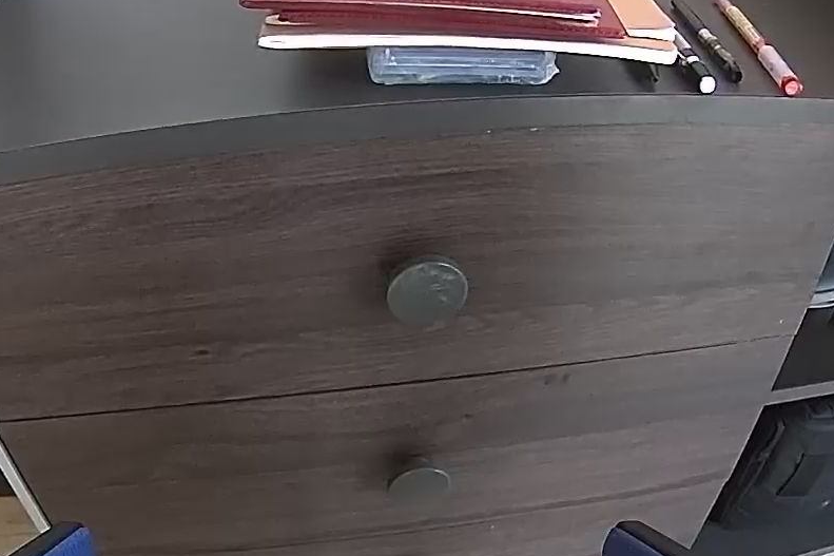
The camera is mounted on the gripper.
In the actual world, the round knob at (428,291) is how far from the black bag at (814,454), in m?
Looks like 0.514 m.
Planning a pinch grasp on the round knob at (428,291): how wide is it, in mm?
Somewhere near 45 mm.
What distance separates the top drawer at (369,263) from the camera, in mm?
Looks like 426 mm.
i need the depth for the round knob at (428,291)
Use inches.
Depth: 16.8 in.
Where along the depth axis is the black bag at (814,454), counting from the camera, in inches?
It's roughly 27.2 in from the lens.
